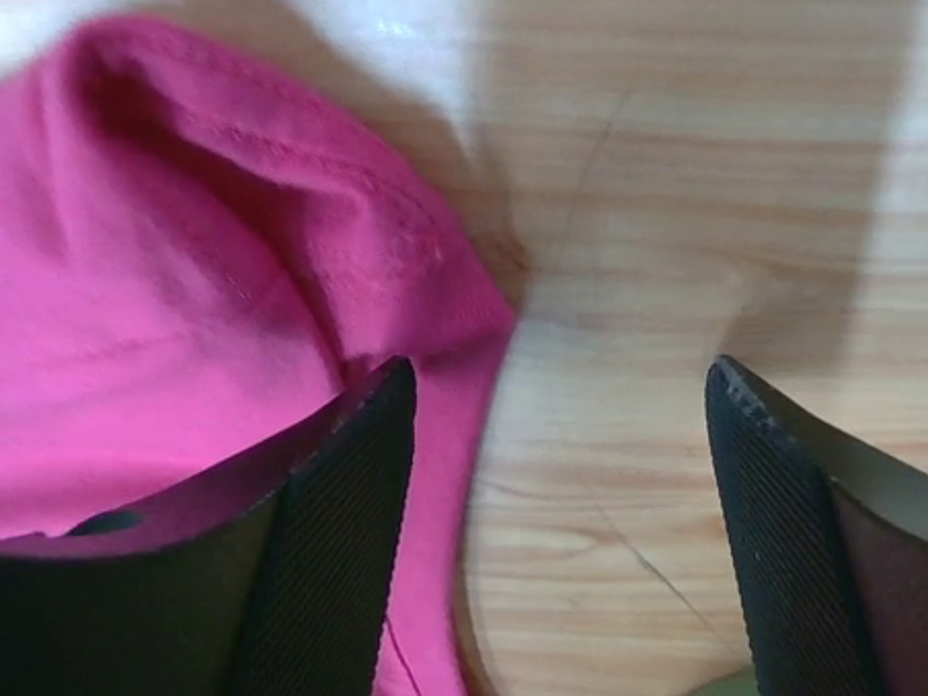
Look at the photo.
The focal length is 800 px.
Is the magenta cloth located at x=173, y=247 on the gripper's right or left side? Left.
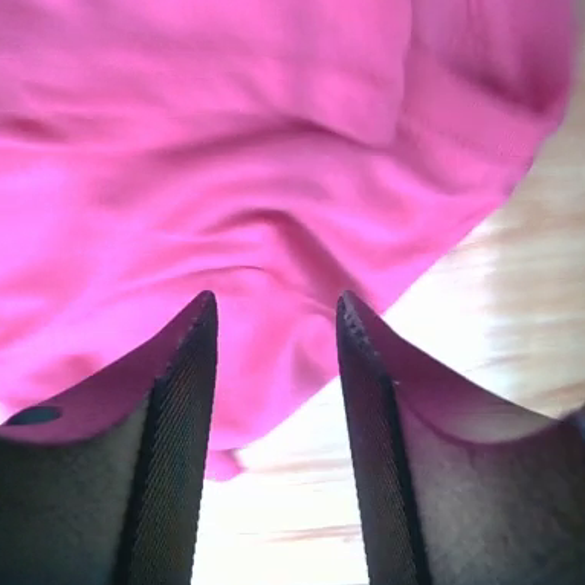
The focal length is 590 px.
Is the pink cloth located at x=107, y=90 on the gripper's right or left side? Left.
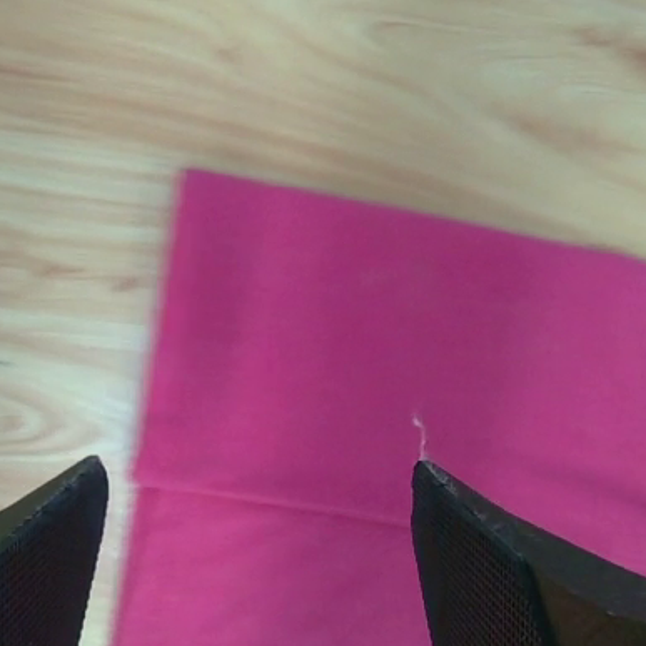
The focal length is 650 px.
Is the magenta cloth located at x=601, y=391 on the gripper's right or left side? Right.
